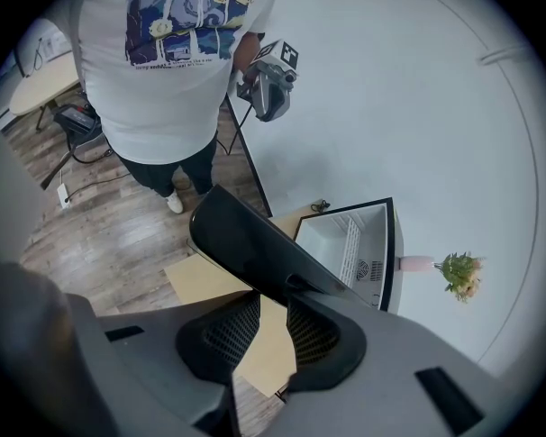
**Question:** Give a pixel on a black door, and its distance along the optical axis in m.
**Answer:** (253, 243), 0.097 m

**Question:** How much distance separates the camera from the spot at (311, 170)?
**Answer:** 0.975 m.

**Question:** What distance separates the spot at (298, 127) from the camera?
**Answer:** 0.913 m.

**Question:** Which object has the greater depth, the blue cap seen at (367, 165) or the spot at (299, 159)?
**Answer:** I'd need a view that shows the blue cap, and this one doesn't.

